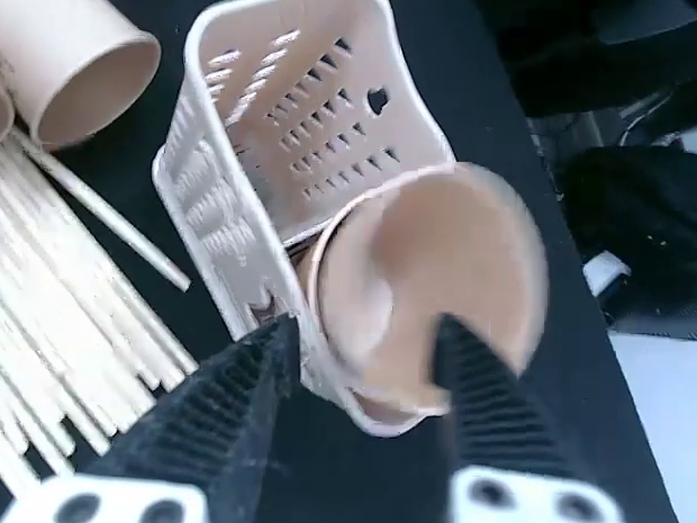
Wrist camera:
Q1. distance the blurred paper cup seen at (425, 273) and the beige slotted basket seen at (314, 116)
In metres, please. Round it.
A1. 0.11

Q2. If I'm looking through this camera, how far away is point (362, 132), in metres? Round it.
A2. 0.25

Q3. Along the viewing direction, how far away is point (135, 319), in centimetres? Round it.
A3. 28

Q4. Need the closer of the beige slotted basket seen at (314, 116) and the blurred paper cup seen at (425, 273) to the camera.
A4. blurred paper cup

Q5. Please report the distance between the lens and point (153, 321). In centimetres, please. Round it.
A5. 29

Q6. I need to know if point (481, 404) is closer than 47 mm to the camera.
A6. no

